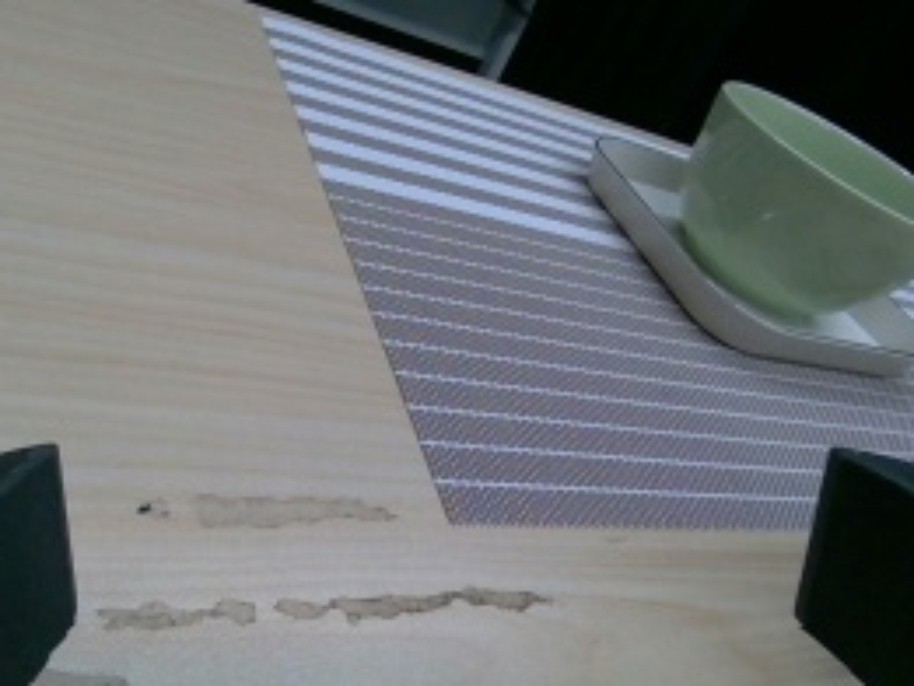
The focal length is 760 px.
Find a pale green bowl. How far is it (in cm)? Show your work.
Position in the image: (814, 222)
Opposite edges: (691, 159), (913, 278)
Size in the image = sqrt((913 - 691)^2 + (278 - 159)^2) = 252 px
Real size ≈ 10.2 cm
Depth = focal length * real size / size in the image = 760 * 10.2 / 252 = 30.8 cm
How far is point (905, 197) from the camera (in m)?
0.354
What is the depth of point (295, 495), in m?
0.171
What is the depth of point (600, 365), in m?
0.260
